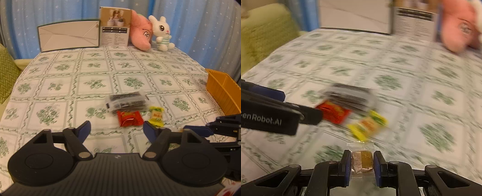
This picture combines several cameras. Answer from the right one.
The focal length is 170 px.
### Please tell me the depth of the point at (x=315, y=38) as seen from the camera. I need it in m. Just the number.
0.504

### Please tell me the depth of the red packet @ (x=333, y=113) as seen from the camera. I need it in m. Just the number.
0.222

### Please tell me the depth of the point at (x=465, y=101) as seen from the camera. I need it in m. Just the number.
0.254

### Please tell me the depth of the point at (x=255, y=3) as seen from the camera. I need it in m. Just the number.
1.092

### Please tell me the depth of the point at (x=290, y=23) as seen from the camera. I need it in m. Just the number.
1.134

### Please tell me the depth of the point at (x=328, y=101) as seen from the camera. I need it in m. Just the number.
0.240

